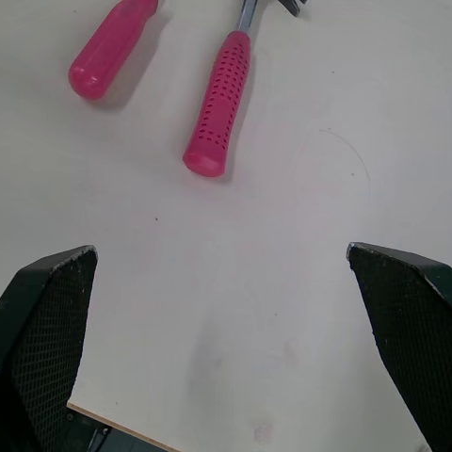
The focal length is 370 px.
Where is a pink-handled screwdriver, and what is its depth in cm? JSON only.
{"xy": [93, 70], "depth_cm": 19.2}
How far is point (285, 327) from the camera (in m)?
0.187
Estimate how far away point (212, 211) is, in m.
0.199
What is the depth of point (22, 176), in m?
0.182
